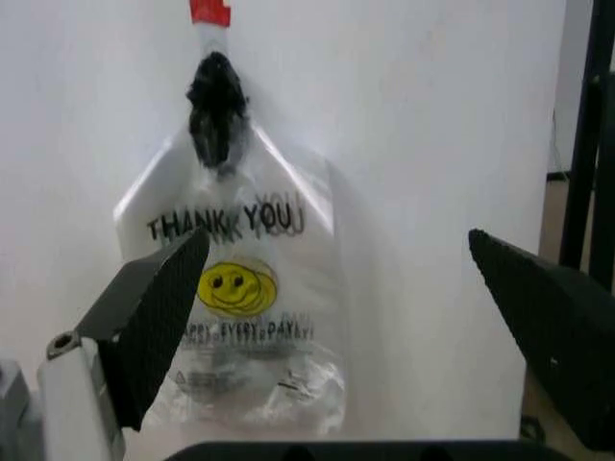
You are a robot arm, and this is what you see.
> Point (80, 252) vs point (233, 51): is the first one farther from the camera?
Yes
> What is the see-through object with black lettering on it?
A clear plastic bag
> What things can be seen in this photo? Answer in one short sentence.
There is a clear plastic bag with a yellow smiley face, a piece of red tape, a white surface, black upright bars and a gripper's dark fingers.
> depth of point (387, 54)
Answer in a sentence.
The distance from the camera to point (387, 54) is 45.7 cm.
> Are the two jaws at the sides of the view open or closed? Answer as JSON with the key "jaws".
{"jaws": "open"}
